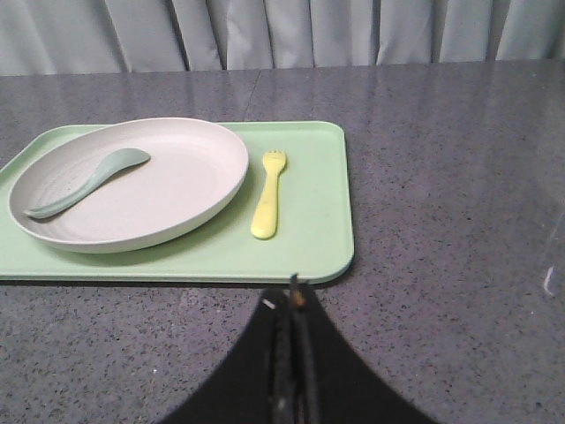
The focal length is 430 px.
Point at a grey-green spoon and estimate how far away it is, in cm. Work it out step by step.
Location: (89, 181)
Endpoints: (29, 217), (140, 150)
Size in the image = √((140 - 29)² + (217 - 150)²) = 130 px
True size ≈ 13.5 cm
Distance from the camera = focal length · true size / size in the image = 430 · 13.5 / 130 = 44.7 cm
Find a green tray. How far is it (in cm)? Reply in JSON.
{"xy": [309, 239], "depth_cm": 37.2}
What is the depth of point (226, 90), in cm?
67.7
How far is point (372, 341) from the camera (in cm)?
28.9
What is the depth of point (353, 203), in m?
0.414
